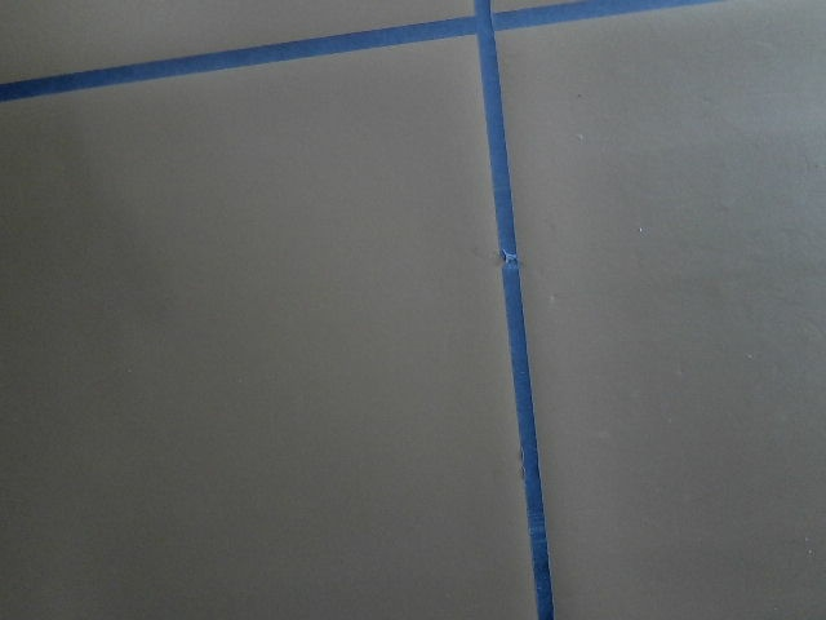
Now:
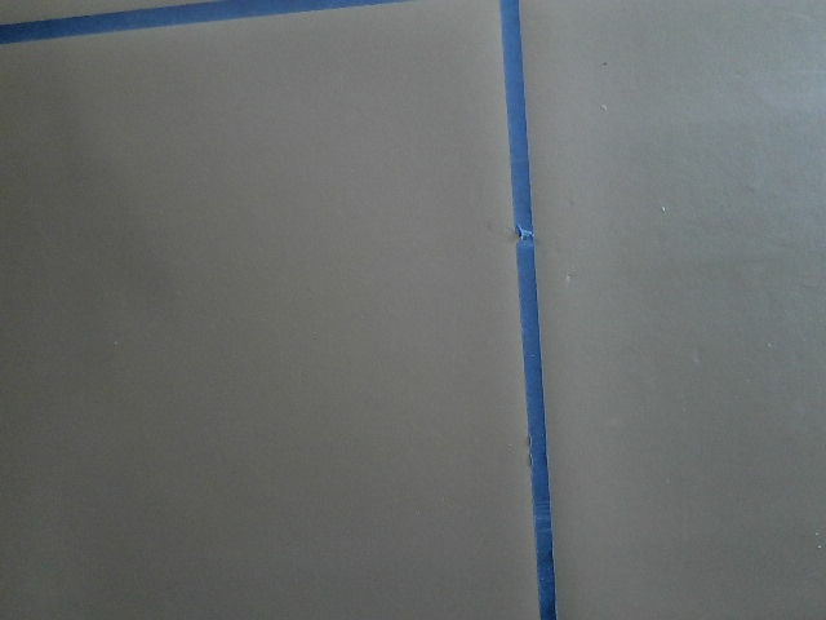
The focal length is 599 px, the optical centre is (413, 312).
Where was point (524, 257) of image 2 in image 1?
[510, 279]
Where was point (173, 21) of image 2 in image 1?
[177, 72]
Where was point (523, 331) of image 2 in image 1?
[511, 349]
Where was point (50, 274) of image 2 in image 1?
[67, 308]
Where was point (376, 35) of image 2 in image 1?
[364, 78]
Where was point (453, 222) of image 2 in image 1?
[441, 249]
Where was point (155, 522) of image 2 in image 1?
[167, 541]
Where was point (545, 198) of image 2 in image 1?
[527, 223]
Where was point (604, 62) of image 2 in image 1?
[578, 95]
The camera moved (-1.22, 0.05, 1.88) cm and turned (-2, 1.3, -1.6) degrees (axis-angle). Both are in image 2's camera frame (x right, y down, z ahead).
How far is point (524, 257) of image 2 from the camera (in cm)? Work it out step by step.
Match in image 1: (510, 279)
Lens distortion: small
Without the rotation = (510, 279) rotated by (2, -1.3, 1.6) degrees = (497, 261)
Shift in x = 497 - 524 = -27 px
Pixels from centre = 497 - 413 = 84 px
Depth = (focal length * move right - pixels from centre * move ahead) / shift = (599 * (-1.22) - 84 * 1.88) / (-27) = (-730.78 - 157.92) / (-27) = -888.7 / (-27) = 32.9 cm
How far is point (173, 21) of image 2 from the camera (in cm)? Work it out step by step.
Match in image 1: (177, 72)
Lens distortion: small
Without the rotation = (177, 72) rotated by (2, -1.3, 1.6) degrees = (165, 38)
Shift in y = 38 - 21 = 17 px
Pixels from centre = 38 - 312 = -274 px
Depth = (focal length * move down - pixels from centre * move ahead) / shift = (599 * 0.05 - (-274) * 1.88) / 17 = (29.95 - (-515.12)) / 17 = 545.07 / 17 = 32.1 cm
